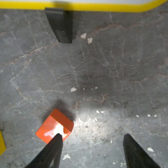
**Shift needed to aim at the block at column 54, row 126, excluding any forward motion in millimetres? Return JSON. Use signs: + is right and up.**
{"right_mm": -43, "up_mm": 4}

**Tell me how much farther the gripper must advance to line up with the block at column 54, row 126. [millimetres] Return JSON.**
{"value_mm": 9}

